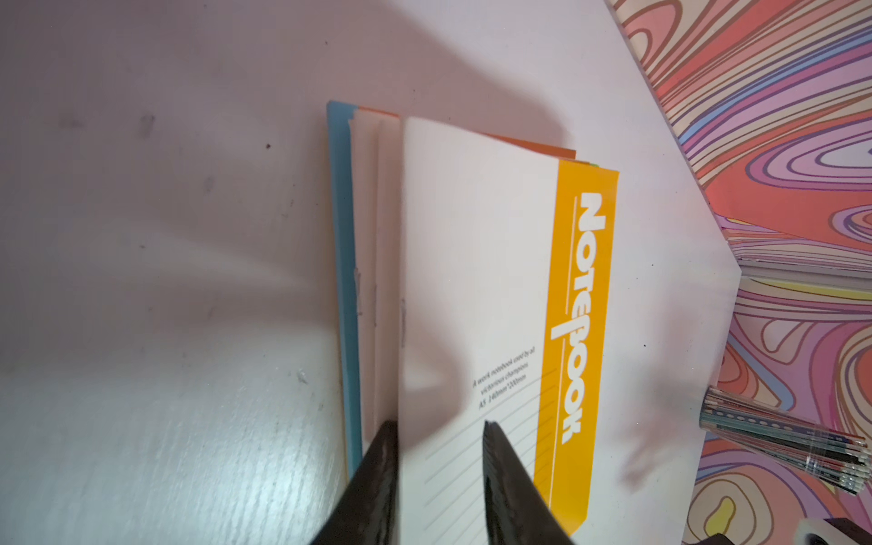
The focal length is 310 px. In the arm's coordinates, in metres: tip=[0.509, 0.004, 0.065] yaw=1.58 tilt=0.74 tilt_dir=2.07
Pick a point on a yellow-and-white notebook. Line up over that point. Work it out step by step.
Yellow-and-white notebook: at (477, 282)
Going straight down, the gripper lands at: (434, 436)
Gap right in the picture ≈ 0.020 m
Gap up in the picture ≈ 0.045 m
Picture right, in the arm's axes = (cos(yaw), sin(yaw)) = (cos(1.58), sin(1.58)) = (-0.009, 1.000)
Picture up, in the arm's axes = (-sin(yaw), cos(yaw)) = (-1.000, -0.009)
Move = gap right × picture right + gap up × picture up = 0.020 × (-0.009, 1.000) + 0.045 × (-1.000, -0.009) = (-0.045, 0.020) m
New position = tip + move = (0.509, 0.004) + (-0.045, 0.020) = (0.464, 0.024) m
Length of the move = √((-0.045)² + 0.020²) = 0.049 m
Lined up to begin with (within 0.02 m)? 0.049 ≥ 0.02, so no
